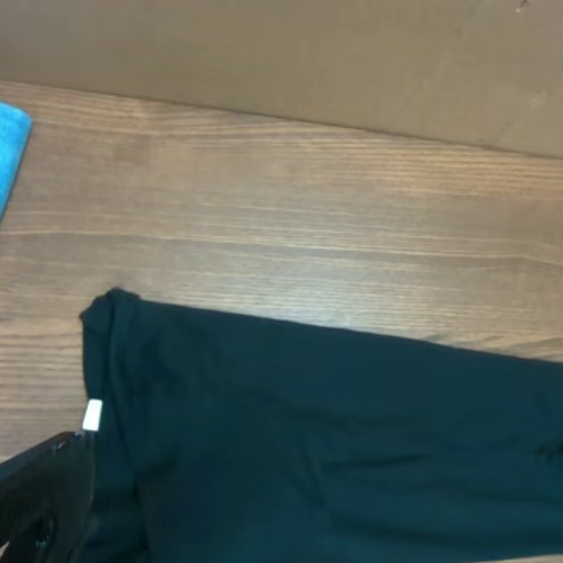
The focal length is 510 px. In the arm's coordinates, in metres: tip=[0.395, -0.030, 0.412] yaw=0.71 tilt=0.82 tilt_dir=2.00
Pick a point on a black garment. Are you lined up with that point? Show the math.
Black garment: at (310, 444)
Where the gripper would land if lowered straight down: (202, 453)
Offset right in the picture ≈ 0.101 m
Offset up in the picture ≈ 0.010 m
Picture right, in the arm's axes = (cos(yaw), sin(yaw)) = (cos(0.71), sin(0.71)) = (0.758, 0.652)
Picture up, in the arm's axes = (-sin(yaw), cos(yaw)) = (-0.652, 0.758)
Move = offset right × picture right + offset up × picture up = 0.101 × (0.758, 0.652) + 0.010 × (-0.652, 0.758) = (0.070, 0.073) m
Target = tip + move = (0.395, -0.030) + (0.070, 0.073) = (0.465, 0.043) m
Distance to move = √(0.070² + 0.073²) = 0.101 m
Lined up (within 0.02 m)? 0.101 ≥ 0.02, so no
